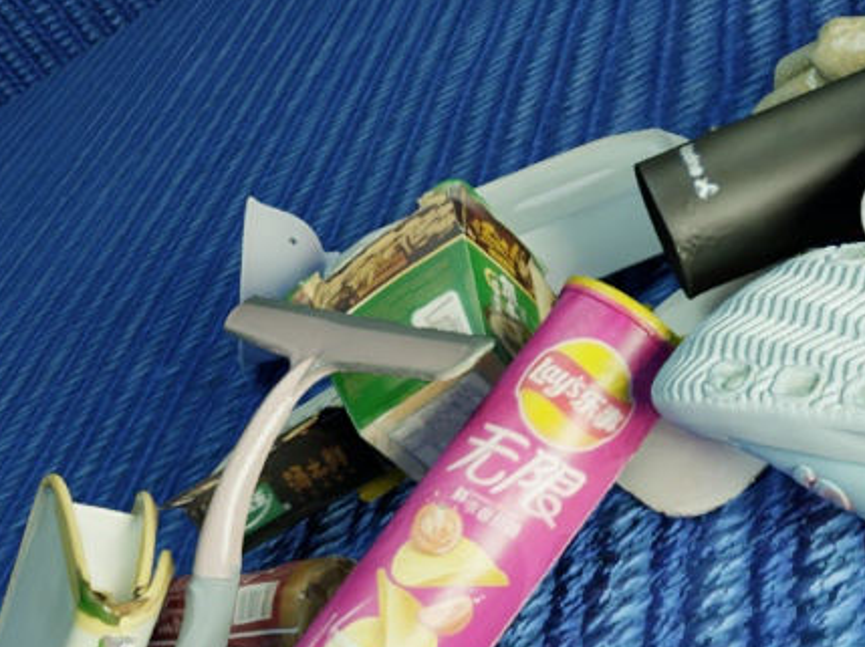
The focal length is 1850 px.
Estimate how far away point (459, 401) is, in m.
0.973
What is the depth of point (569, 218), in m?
1.057
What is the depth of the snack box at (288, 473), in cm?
101.3
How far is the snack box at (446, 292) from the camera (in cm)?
92.0
